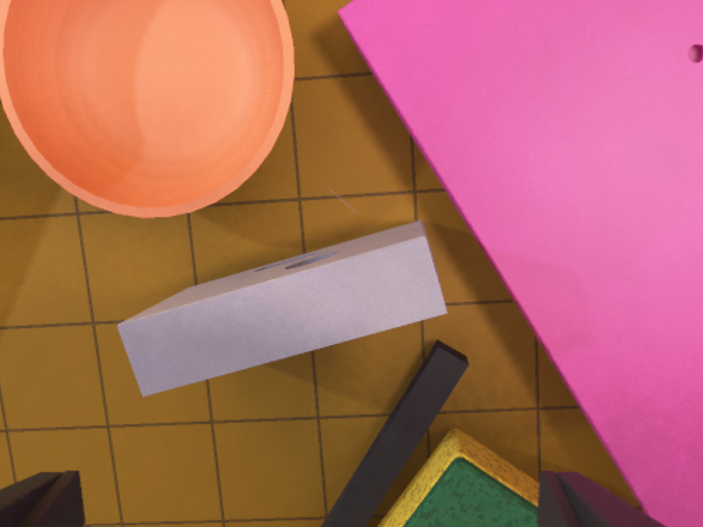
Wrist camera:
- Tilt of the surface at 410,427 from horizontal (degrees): 0
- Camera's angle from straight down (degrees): 9
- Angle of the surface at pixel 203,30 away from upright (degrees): 90
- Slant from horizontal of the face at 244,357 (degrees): 0
